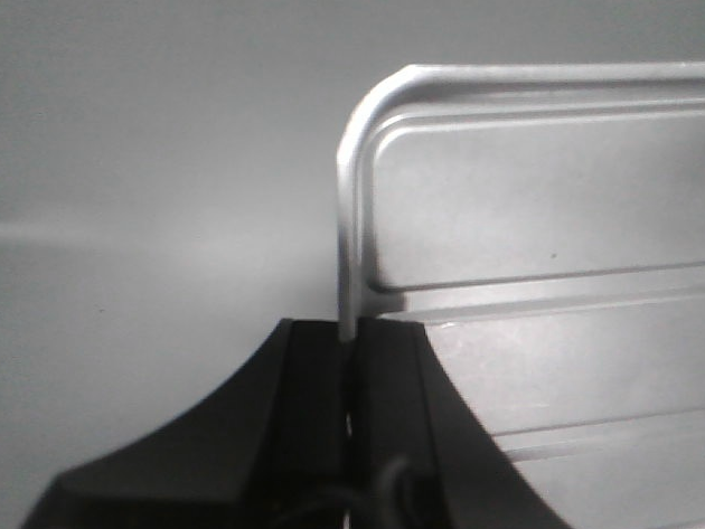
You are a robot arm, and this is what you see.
Distance from camera: which is greater, the surface at (339, 391) or the tray at (532, 222)?
=> tray at (532, 222)
Say the depth of the surface at (682, 387). Measure in mm. Just the number.
=> 171
From where the camera sits, does the surface at (674, 68) lie nearer than the surface at (92, 469)? Reply YES or NO.
=> NO
Checking: how far is the surface at (516, 178) from my camera right now? Measure in mm. Just the number.
=> 144
Tell me the distance between the camera and the surface at (359, 140). Measure in mm. Just the number.
=> 124
How far off is the surface at (535, 95) from whoever took this picture? Measure in mm. Just the number.
=> 135
